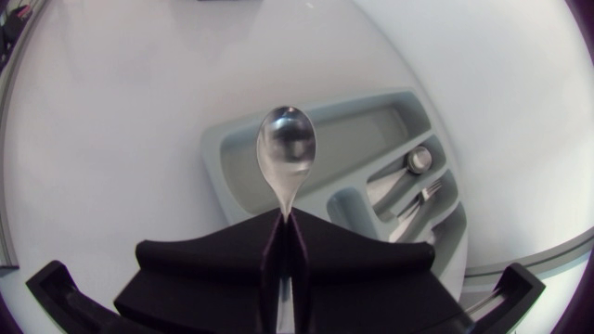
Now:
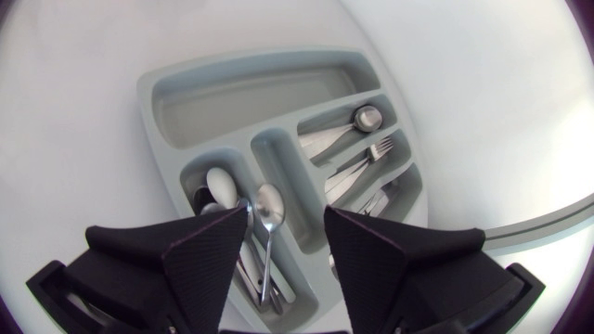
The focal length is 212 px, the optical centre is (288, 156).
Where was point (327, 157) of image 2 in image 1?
[386, 206]
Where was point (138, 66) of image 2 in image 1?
[195, 113]
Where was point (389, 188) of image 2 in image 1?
[436, 228]
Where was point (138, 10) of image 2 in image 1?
[185, 46]
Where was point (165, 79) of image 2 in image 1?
[232, 135]
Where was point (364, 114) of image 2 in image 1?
[416, 155]
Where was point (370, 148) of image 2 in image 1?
[422, 191]
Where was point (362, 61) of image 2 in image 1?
[413, 101]
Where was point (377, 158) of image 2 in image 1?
[426, 198]
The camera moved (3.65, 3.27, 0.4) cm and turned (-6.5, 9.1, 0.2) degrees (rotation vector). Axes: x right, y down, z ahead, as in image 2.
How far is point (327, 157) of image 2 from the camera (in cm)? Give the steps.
In image 1: (386, 206)
Lens distortion: too large to triangulate
Depth by eye ≈ 26.6 cm
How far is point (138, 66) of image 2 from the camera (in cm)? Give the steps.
In image 1: (195, 113)
Lens distortion: too large to triangulate
Depth by eye ≈ 17.0 cm
